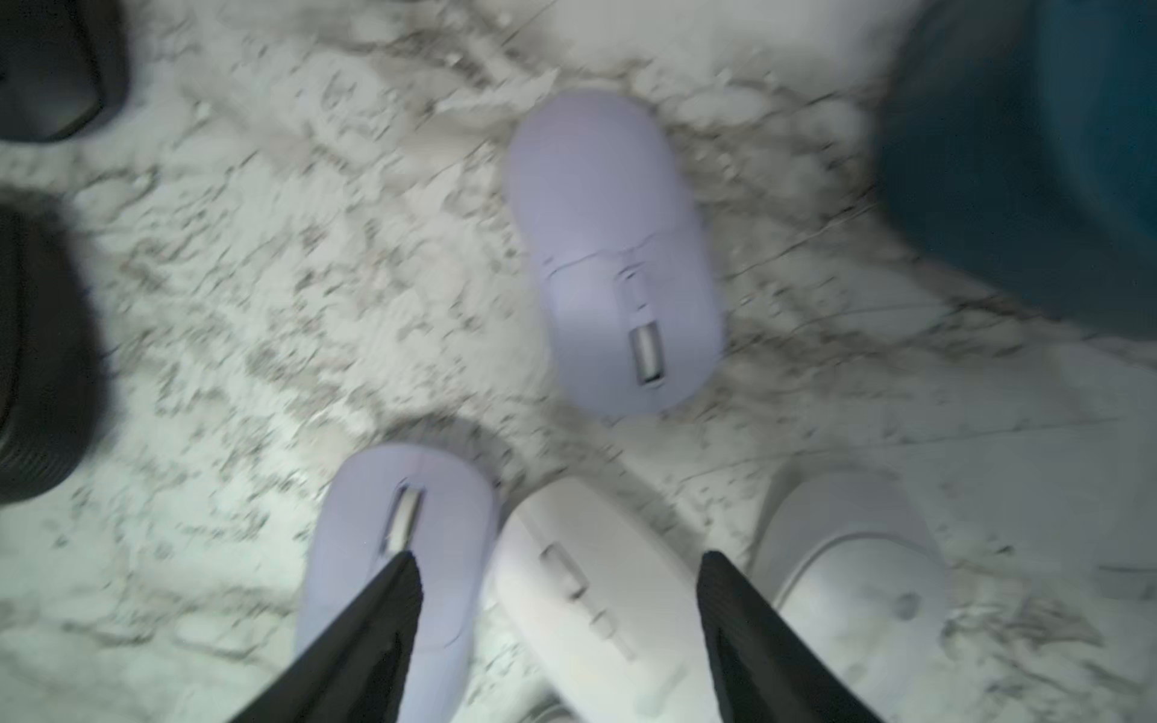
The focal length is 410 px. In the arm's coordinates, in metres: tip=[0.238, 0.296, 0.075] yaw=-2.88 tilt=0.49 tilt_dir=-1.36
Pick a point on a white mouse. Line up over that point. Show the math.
White mouse: pixel (588, 601)
Spot straight below the gripper: (564, 513)
Error right in the picture ≈ 0.008 m
Error up in the picture ≈ -0.025 m
Picture right, in the arm's axes = (cos(yaw), sin(yaw)) = (cos(-2.88), sin(-2.88)) = (-0.966, -0.259)
Picture up, in the arm's axes = (-sin(yaw), cos(yaw)) = (0.259, -0.966)
Move = error right · picture right + error up · picture up = 0.008 · (-0.966, -0.259) + (-0.025) · (0.259, -0.966) = (-0.014, 0.022) m
New position = tip + move = (0.238, 0.296) + (-0.014, 0.022) = (0.224, 0.318) m
Length of the move = √((-0.014)² + 0.022²) = 0.026 m
Lined up already (within 0.02 m)? 0.026 ≥ 0.02, so no
